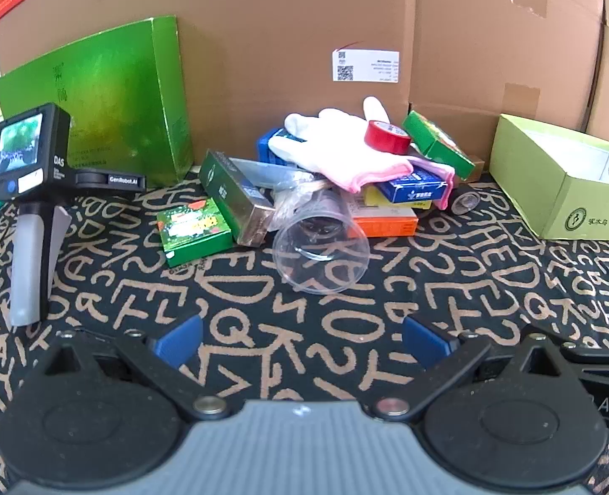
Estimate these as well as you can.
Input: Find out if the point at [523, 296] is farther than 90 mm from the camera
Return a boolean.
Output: True
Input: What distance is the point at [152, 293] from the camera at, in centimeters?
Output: 22.7
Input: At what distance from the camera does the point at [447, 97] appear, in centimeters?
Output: 33.5
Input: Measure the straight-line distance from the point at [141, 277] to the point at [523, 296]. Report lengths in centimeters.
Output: 32.9
